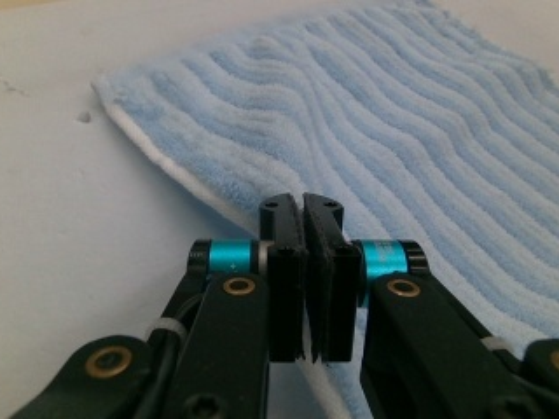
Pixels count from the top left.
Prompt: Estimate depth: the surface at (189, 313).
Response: 70 mm

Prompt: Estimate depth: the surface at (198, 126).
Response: 164 mm

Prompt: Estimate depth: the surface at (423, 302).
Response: 68 mm

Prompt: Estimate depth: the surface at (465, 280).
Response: 150 mm

